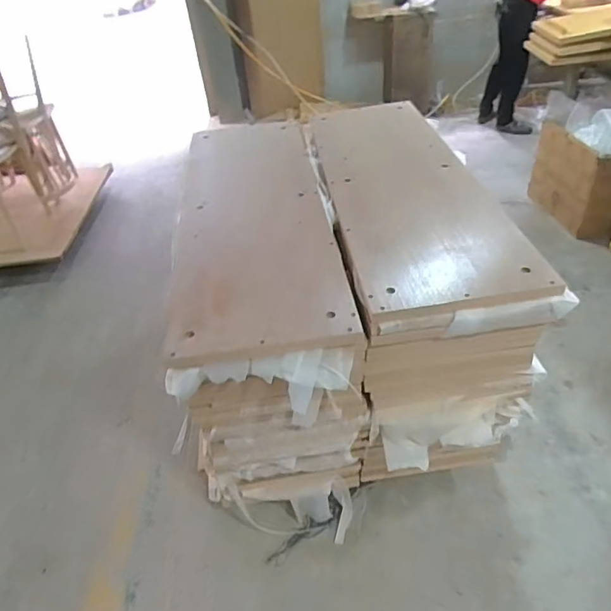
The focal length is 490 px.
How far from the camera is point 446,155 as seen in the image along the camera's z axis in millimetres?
1469

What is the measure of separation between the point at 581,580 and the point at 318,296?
3.418 ft

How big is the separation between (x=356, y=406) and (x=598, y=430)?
37.45 inches

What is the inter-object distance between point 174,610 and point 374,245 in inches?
42.80

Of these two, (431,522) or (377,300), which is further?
(431,522)

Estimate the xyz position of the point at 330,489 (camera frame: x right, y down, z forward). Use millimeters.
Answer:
(71, 520, 1392)

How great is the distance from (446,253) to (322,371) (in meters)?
0.40

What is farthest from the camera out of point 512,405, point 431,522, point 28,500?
point 28,500

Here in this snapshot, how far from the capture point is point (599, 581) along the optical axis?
4.238 ft

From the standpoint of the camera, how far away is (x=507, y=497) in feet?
4.81

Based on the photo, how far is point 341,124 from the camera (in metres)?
1.71

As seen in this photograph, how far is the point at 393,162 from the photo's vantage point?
1468mm

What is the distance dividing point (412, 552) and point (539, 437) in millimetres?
611

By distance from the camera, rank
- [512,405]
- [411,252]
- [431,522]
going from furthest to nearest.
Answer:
1. [431,522]
2. [512,405]
3. [411,252]

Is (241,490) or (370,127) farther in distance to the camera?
(370,127)

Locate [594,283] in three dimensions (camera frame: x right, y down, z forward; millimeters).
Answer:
(1301, -101, 2217)

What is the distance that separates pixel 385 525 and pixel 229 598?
471mm

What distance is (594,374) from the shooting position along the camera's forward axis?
1818 mm

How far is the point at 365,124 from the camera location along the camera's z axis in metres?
1.66

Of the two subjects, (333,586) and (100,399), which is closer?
(333,586)

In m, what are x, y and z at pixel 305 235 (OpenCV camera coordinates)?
(0.001, -0.178, 1.255)

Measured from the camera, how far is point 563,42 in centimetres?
225.6

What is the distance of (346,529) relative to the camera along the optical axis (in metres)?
1.43
